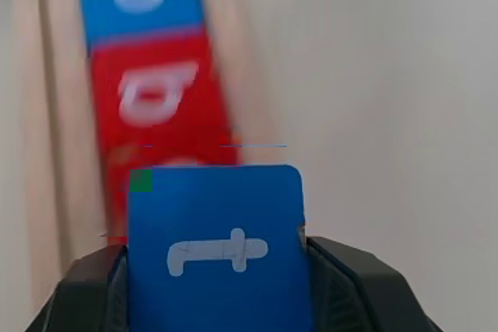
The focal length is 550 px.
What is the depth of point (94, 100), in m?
0.130
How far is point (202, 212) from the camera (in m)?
0.096
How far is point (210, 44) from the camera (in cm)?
14.0
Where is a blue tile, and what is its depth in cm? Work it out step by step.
Pixel: (217, 255)
Endpoints: (129, 257), (305, 254)
Apparent span = sqrt((305 - 129)**2 + (257 - 254)**2) = 176 px
Real span ~ 3.0 cm
Depth = focal length * real span / apparent span = 550 * 3.0 / 176 = 9.4 cm
